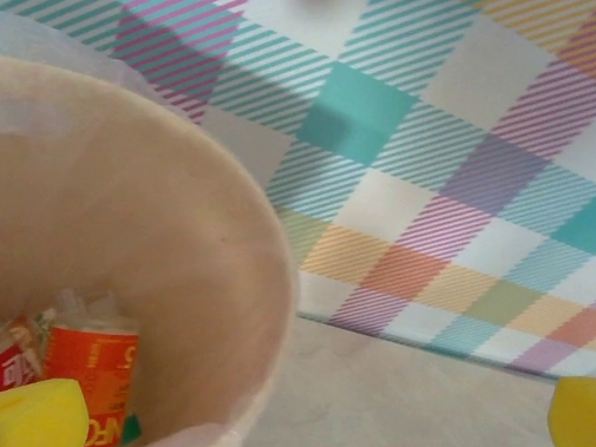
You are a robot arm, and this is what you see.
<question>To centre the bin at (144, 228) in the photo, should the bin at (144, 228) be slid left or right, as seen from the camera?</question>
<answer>Right.</answer>
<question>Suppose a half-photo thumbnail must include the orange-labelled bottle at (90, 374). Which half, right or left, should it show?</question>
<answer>Left.</answer>
